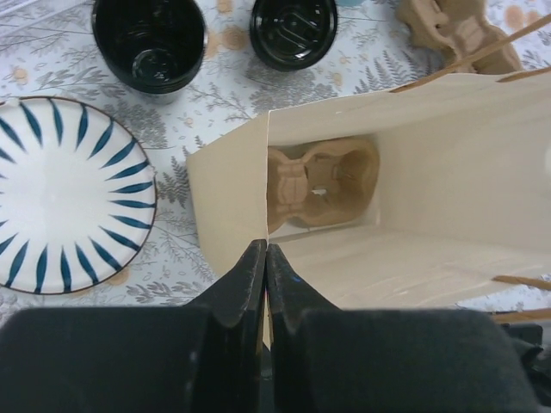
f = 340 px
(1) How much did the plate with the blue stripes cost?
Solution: Can't tell from the photo.
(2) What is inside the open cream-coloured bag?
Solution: A tan, curvy-edged container is inside the bag.
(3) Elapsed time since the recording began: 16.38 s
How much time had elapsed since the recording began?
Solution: 16.38 s
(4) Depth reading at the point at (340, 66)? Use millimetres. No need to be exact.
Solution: The camera is 447 mm from the point at (340, 66).
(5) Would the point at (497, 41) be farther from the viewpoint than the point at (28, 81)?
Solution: yes
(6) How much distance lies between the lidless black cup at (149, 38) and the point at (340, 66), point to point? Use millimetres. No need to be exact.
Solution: 243 mm or so.
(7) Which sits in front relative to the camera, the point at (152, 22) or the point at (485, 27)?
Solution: The point at (152, 22), by the look of it.
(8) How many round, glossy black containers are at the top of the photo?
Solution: There are two round black containers.
